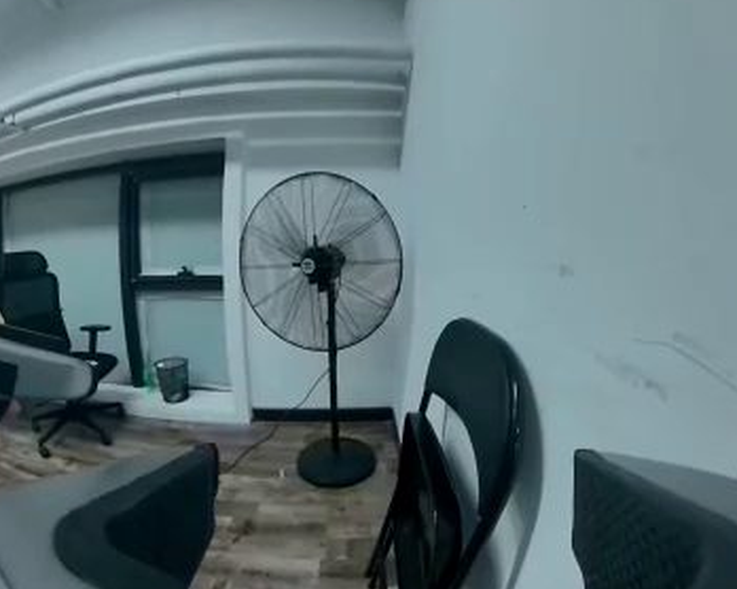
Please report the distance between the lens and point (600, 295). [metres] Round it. approx. 0.26 m
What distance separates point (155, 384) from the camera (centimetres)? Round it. approx. 209 cm
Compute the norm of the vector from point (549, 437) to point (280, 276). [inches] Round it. approx. 50 in
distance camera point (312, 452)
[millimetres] approx. 1589 mm
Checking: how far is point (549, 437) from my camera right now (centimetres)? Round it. approx. 33 cm
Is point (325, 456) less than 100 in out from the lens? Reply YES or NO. YES
